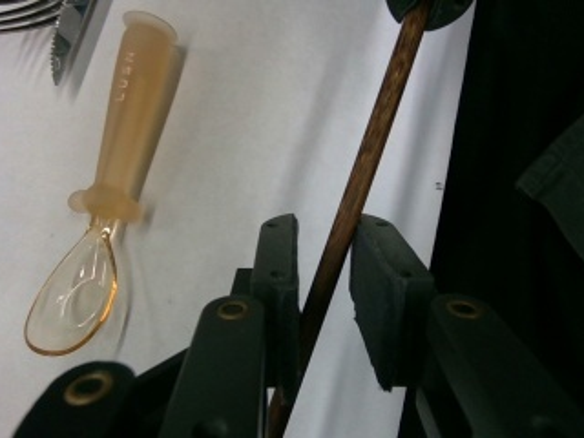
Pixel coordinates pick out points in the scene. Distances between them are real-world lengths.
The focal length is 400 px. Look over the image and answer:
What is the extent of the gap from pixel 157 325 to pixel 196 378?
0.098 m

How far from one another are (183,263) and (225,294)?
0.020 meters

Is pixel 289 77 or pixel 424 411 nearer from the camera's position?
pixel 424 411

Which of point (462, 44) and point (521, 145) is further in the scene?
point (521, 145)

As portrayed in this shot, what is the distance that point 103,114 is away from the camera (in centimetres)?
16.4

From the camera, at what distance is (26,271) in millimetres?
154

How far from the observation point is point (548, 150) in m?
0.191

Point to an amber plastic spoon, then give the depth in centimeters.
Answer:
[101,199], 14.5 centimeters

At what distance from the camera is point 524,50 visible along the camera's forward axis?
0.206 meters

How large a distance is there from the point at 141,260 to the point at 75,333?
36mm

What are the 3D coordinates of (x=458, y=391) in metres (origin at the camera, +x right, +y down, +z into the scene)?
(0.024, 0.025, 0.056)

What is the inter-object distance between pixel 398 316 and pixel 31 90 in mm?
180

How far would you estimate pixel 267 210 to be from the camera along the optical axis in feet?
0.488

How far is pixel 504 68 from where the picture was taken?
0.202m

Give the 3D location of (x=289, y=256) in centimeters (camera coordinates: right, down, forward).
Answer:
(-0.1, 0.8, 8.5)

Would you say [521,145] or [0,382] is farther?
[521,145]

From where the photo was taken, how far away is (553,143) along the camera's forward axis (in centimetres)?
19.2

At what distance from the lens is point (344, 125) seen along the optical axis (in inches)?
5.99
